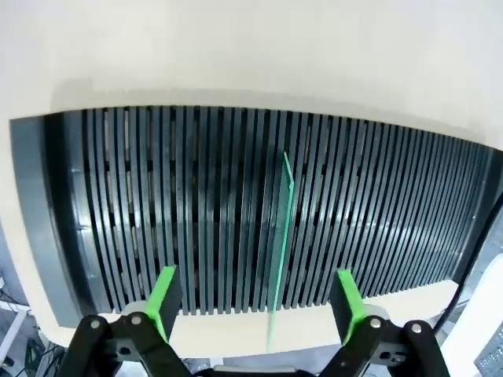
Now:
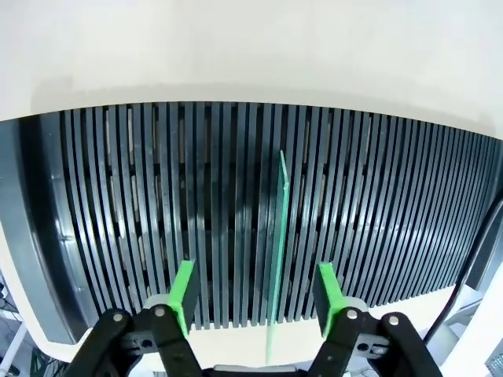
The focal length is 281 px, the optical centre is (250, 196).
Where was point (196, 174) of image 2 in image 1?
[208, 171]
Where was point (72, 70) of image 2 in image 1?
[92, 71]
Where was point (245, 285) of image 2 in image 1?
[248, 273]
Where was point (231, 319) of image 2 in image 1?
[233, 305]
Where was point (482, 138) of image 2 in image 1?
[470, 144]
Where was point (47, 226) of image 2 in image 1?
[65, 216]
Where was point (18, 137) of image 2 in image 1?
[43, 132]
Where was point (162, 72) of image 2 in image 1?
[178, 77]
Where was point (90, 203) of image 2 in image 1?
[108, 195]
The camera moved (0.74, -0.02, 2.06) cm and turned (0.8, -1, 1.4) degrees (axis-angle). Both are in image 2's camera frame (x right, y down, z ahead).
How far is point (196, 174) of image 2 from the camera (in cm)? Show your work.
Same point in image 1: (208, 171)
Lens distortion: small
Without the rotation = (208, 171) rotated by (-0.8, 1, -1.4) degrees = (212, 176)
Parallax in x = 212 − 196 = 16 px
Pixels from centre = 212 − 250 = -38 px
Depth = (focal length × move right − pixels from centre × move ahead) ÷ parallax = (281 × 0.74 − (-38) × 2.06) ÷ 16 = (207.94 − (-78.28)) ÷ 16 = 286.22 ÷ 16 = 17.9 cm
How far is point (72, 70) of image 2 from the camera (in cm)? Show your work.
Same point in image 1: (92, 71)
Lens distortion: too large to triangulate
Depth ≈ 15.5 cm
